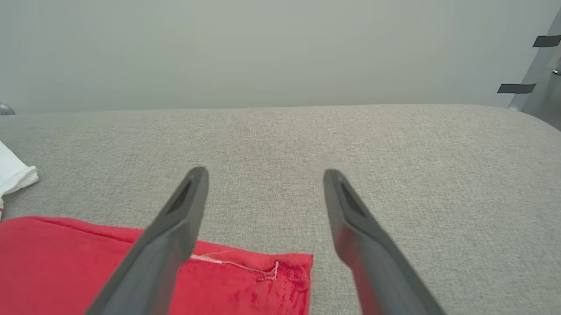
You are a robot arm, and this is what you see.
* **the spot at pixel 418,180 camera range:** 28 centimeters
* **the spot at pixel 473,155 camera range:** 32 centimeters
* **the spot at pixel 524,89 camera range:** 59 centimeters
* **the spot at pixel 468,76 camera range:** 57 centimeters
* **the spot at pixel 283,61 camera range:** 56 centimeters
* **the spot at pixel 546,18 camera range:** 49 centimeters
